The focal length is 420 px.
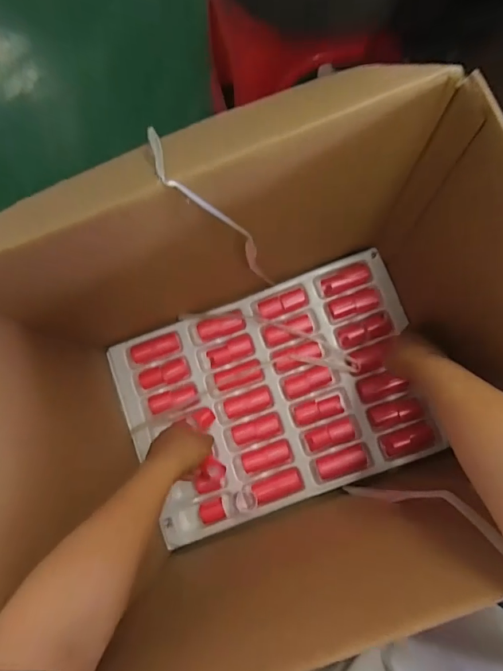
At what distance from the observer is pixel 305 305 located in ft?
2.148

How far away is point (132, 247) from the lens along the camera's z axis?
436 mm

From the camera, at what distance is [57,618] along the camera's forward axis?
0.913 ft

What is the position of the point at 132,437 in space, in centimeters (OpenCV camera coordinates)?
(-18.5, 15.8, 65.3)

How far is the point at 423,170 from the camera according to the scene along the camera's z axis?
0.441 m

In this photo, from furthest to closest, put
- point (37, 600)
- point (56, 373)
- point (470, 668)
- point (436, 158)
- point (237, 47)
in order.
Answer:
point (237, 47), point (56, 373), point (436, 158), point (470, 668), point (37, 600)

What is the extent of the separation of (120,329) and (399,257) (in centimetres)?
41.3

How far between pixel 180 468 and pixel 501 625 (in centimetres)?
33.6

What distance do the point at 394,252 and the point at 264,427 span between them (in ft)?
1.064

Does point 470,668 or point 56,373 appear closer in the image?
point 470,668

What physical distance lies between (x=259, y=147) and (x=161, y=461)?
0.322m

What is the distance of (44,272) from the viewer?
0.406 metres

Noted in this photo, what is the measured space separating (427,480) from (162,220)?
0.509 meters

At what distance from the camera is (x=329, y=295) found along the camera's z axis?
2.202 feet

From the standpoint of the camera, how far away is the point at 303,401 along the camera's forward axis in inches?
25.41

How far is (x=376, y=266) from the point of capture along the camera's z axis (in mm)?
655

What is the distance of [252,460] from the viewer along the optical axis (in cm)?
63.3

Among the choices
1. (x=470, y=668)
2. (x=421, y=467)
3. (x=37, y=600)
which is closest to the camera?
(x=37, y=600)

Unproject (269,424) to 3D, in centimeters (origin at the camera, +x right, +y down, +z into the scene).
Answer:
(2.8, 13.8, 65.7)

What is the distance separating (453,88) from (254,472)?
0.525 metres

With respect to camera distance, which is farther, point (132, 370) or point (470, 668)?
point (132, 370)

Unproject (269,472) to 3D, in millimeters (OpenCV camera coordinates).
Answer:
(27, 204, 630)
